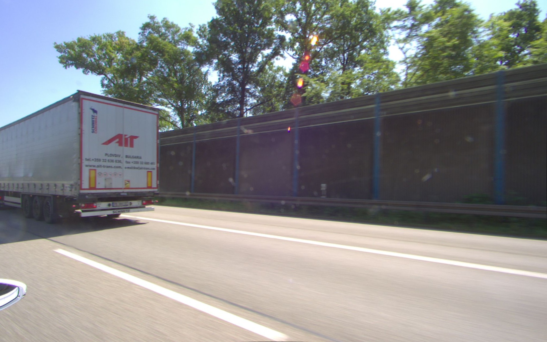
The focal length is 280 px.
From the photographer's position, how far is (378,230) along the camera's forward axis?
841 cm

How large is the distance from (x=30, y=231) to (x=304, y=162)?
10.5 metres

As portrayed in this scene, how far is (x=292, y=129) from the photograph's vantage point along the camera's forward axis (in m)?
14.3

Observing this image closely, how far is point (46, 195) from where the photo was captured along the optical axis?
10296 mm

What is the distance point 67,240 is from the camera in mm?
7099

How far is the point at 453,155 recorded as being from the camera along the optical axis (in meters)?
10.1

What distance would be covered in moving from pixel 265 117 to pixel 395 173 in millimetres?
7408

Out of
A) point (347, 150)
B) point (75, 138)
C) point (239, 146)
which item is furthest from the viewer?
point (239, 146)

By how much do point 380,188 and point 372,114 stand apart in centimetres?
306

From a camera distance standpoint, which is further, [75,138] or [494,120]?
[494,120]

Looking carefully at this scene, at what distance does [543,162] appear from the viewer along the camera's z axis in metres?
8.70

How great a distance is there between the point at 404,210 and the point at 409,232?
180 cm

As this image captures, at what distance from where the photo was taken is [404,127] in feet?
36.4

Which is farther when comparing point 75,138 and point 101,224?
point 101,224

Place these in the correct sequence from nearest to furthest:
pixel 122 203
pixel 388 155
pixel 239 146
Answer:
1. pixel 122 203
2. pixel 388 155
3. pixel 239 146

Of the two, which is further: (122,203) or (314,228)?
(122,203)

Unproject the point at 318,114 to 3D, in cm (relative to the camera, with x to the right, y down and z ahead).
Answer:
(217, -284, 1347)

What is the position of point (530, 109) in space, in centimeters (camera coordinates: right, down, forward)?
(821, -204, 895)

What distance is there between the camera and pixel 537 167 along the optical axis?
8.78 metres

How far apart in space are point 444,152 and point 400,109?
236 cm

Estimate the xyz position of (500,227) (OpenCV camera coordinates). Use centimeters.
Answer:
(687, 149, 846)

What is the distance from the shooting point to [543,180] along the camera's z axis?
8.70m

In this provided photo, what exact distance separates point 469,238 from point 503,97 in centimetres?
528
